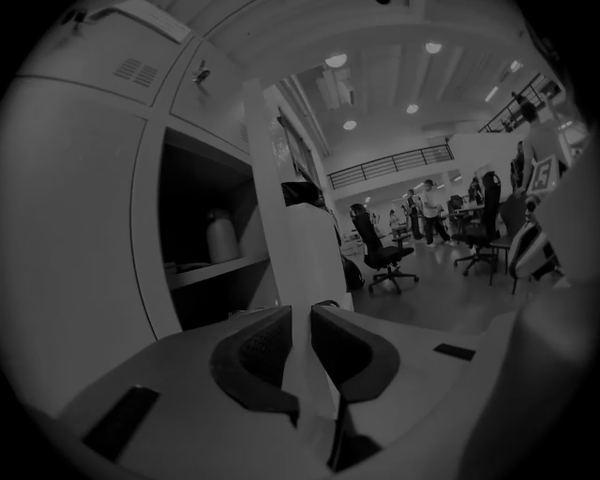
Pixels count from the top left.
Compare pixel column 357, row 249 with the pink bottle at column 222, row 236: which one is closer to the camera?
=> pink bottle at column 222, row 236
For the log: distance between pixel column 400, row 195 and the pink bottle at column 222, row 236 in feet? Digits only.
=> 24.4
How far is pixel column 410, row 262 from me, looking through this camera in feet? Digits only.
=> 7.4
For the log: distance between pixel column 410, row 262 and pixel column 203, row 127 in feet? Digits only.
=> 10.3
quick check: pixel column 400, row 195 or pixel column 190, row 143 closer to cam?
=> pixel column 190, row 143
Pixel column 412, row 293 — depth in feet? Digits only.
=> 4.4
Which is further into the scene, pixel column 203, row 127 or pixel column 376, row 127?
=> pixel column 376, row 127
